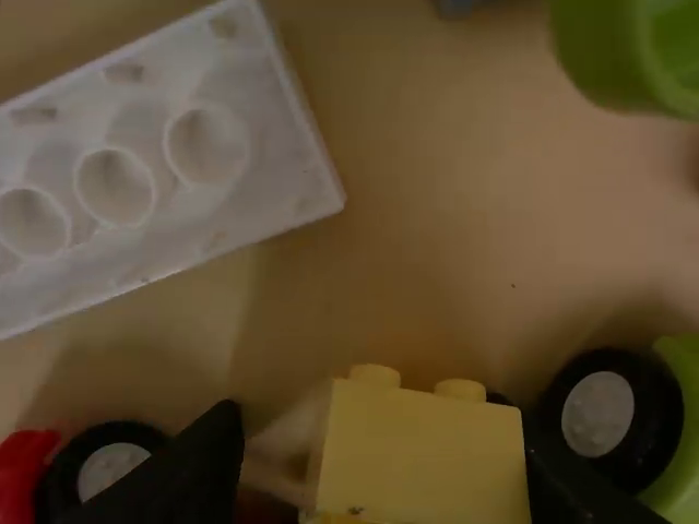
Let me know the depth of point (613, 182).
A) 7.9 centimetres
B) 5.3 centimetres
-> A
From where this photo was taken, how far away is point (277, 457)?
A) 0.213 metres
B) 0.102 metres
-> B
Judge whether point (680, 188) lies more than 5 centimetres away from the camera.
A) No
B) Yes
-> B
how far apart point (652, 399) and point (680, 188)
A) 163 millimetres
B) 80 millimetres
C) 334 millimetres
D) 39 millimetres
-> D
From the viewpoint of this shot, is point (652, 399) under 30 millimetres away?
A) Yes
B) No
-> B
